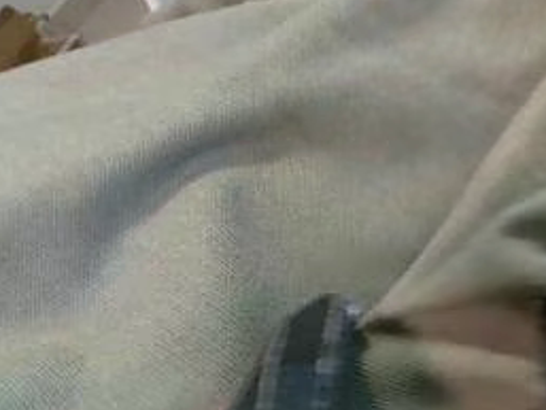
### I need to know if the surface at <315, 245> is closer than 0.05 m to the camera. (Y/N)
N

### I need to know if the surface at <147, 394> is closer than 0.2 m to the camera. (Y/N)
Y

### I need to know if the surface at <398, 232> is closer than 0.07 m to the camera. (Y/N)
N

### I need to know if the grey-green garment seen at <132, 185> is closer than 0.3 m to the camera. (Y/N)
Y

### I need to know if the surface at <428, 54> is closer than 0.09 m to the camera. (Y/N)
N

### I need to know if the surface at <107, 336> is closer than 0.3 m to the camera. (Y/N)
Y

